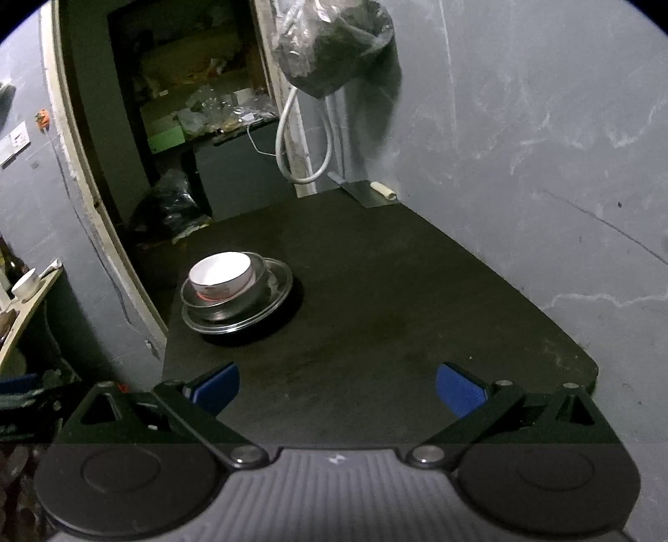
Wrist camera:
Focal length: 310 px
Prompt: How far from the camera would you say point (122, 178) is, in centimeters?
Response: 151.1

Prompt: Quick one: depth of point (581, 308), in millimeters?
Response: 270

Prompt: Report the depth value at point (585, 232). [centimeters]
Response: 24.1

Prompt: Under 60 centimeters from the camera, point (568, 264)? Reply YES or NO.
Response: YES

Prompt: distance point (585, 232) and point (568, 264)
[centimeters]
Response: 4.7

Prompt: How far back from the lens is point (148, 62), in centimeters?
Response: 131.0

